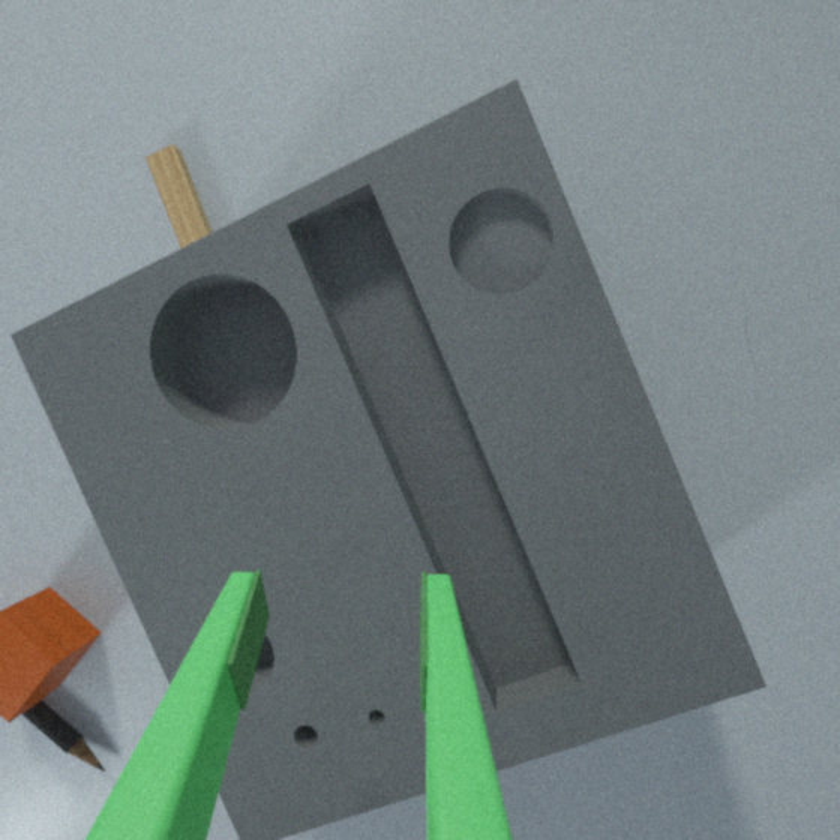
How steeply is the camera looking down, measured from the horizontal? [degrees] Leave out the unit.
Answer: 81
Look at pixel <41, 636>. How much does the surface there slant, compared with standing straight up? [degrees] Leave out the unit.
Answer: 0
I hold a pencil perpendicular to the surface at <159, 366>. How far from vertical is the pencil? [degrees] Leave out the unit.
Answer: 89
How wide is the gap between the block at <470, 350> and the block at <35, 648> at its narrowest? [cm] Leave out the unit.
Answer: 8
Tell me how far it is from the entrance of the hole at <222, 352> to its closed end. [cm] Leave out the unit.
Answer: 2
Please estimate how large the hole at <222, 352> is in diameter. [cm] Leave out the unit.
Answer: 4
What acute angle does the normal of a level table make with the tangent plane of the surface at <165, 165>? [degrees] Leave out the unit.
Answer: 90
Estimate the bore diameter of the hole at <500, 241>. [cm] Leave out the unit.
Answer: 3
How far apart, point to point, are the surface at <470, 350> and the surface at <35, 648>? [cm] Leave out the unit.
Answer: 22
